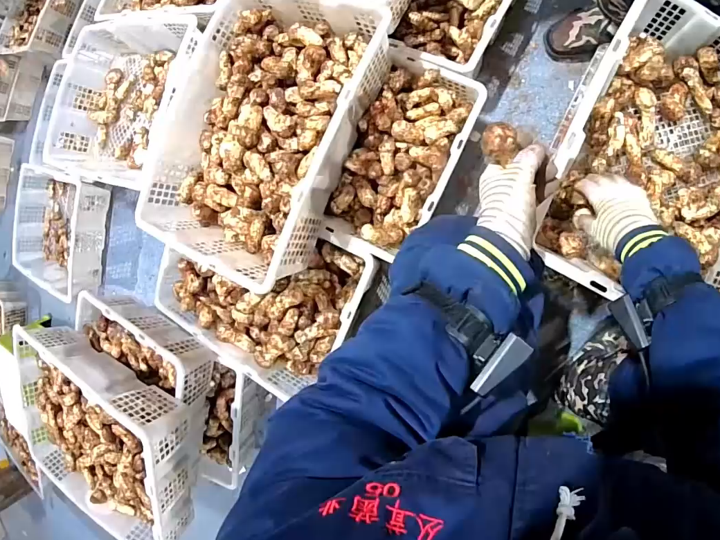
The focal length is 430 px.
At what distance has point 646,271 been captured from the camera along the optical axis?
38.4cm

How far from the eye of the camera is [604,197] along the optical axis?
48.8 cm

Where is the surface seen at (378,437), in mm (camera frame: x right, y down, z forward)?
(9, 133, 322)

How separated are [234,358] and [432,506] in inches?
29.13

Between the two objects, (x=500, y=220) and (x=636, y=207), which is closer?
(x=500, y=220)

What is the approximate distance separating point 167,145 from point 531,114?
0.756m

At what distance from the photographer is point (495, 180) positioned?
417mm

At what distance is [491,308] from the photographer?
0.366 metres

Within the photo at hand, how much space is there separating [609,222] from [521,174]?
0.579 ft

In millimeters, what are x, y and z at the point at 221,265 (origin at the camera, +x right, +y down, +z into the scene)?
(-231, -6, 673)

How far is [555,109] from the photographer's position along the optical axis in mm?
801

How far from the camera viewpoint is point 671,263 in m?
0.363

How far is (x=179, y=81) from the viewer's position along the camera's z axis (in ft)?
2.295

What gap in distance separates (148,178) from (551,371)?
2.999 feet

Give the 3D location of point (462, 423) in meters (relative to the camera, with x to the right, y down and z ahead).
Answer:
(0.107, 0.172, 0.441)

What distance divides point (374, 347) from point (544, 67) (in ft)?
2.563

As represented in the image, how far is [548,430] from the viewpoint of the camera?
0.757 meters

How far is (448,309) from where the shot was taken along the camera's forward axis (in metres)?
0.371

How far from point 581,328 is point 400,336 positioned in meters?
0.639
